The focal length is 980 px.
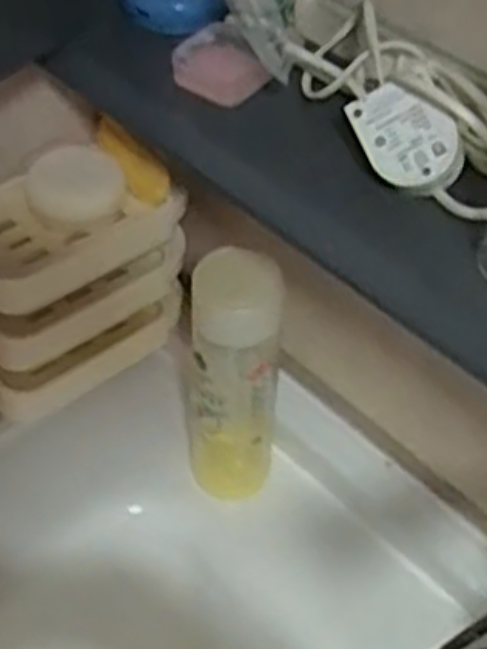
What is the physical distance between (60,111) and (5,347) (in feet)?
0.498

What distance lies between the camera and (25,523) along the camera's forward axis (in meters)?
0.723

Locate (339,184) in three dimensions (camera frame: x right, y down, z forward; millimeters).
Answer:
(46, -67, 471)

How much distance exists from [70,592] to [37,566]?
0.102ft

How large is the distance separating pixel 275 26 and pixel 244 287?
175 mm

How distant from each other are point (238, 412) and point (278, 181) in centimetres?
22.7

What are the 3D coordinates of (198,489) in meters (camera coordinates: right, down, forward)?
(-0.034, 0.121, 0.748)

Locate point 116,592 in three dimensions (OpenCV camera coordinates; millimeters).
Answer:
(-92, 191, 730)

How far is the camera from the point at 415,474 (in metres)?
0.699

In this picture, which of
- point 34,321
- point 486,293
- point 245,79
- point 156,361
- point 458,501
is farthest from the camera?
point 156,361

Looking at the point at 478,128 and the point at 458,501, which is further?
the point at 458,501

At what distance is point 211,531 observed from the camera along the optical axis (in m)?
0.742

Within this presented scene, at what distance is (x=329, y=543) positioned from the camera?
726mm

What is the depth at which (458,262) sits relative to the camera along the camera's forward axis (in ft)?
1.435

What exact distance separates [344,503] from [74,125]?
0.327 metres

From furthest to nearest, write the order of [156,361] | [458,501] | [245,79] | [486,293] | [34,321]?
1. [156,361]
2. [458,501]
3. [34,321]
4. [245,79]
5. [486,293]

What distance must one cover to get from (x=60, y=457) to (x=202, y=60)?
363 millimetres

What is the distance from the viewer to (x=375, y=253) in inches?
17.74

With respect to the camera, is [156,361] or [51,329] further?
[156,361]

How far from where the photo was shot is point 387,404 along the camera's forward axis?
2.306 feet

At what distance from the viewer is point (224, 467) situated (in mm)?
749

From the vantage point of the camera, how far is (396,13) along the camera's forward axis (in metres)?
0.494

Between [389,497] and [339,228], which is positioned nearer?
[339,228]
